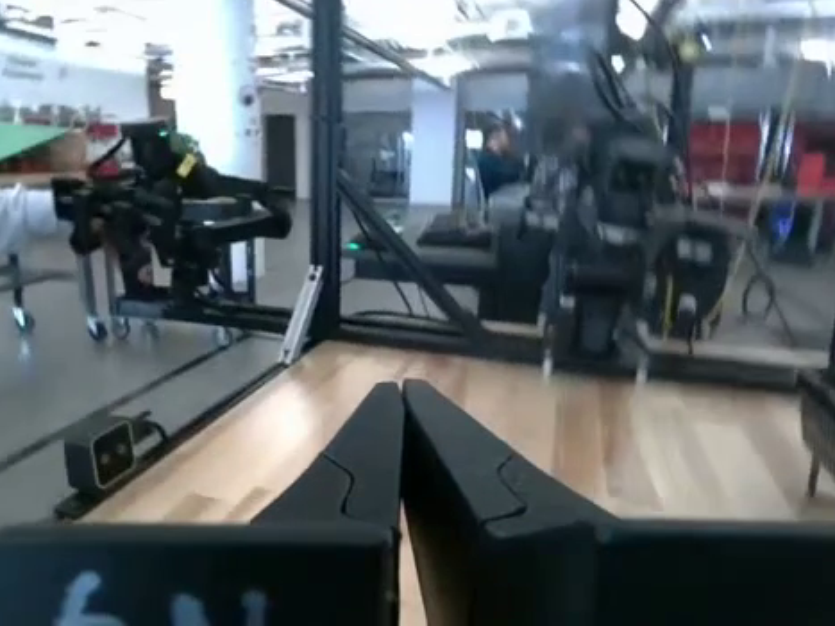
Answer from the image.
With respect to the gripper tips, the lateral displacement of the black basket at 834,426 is 306 mm to the right.
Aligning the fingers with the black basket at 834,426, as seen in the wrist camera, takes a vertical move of 148 mm down.
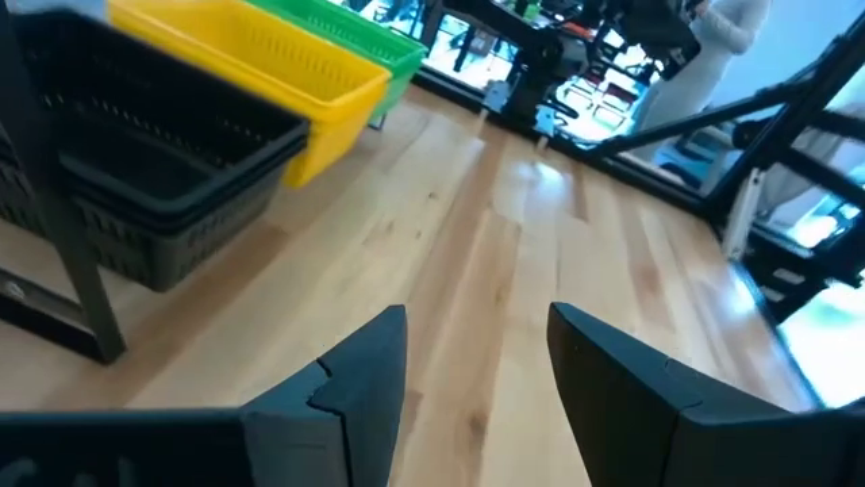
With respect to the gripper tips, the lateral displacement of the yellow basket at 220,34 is 182 mm to the left.
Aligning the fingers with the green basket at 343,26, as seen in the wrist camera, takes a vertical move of 118 mm up.
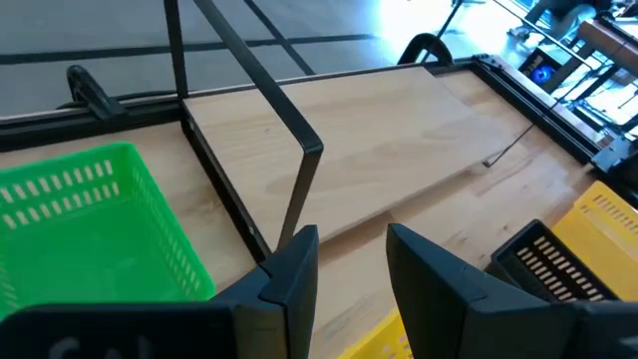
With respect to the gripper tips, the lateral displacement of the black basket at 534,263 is 246 mm to the right.
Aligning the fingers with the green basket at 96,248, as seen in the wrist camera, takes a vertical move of 86 mm down.
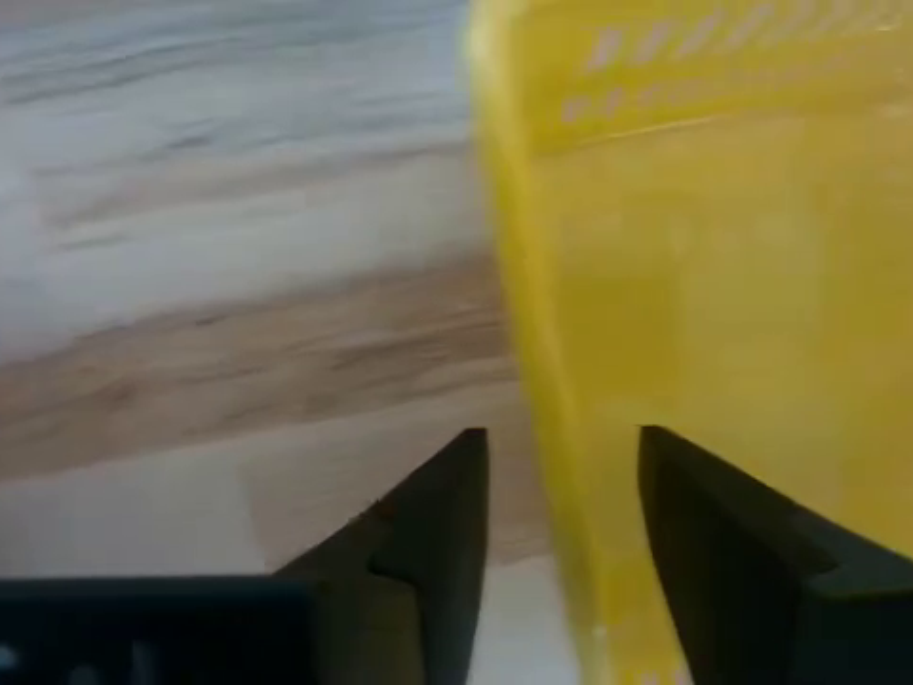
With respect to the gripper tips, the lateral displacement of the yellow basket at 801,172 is 56 mm to the right.
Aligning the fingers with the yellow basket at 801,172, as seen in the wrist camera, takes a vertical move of 46 mm up.
